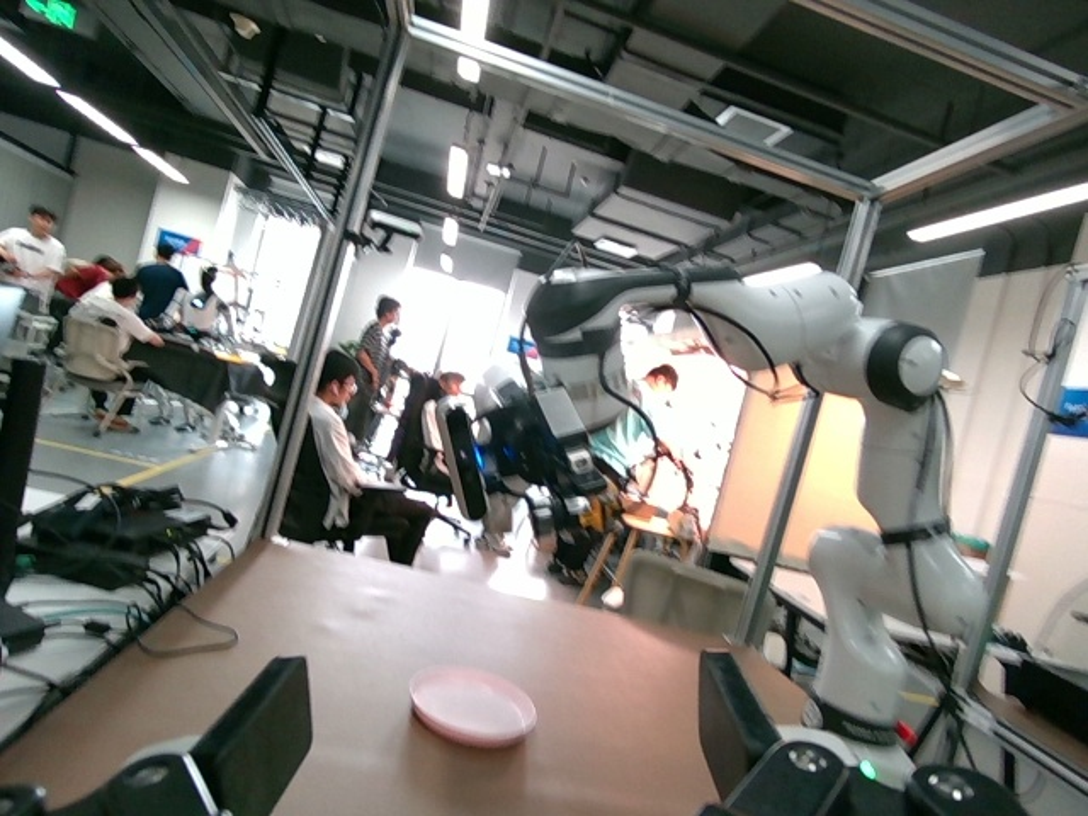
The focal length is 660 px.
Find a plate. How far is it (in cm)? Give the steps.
Pixel: (473, 706)
Endpoints: (411, 692), (534, 722)
Span in pixels = √((534 - 411)² + (722 - 692)²) = 127 px
Physical span ≈ 18.3 cm
Depth = focal length · physical span / span in pixels = 660 · 18.3 / 127 = 95.1 cm
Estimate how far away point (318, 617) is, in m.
1.134
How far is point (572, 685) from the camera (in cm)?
113.6
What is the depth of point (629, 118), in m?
1.534
